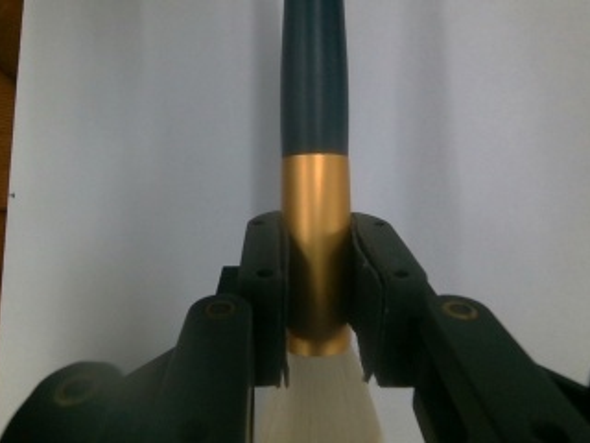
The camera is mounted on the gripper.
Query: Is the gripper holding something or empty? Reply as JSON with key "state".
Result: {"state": "holding something"}
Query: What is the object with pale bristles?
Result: A paintbrush
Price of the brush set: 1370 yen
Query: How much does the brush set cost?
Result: 1370 yen
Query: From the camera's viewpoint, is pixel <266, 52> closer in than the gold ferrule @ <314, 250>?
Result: no
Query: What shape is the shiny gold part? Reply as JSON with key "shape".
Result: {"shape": "cylindrical"}
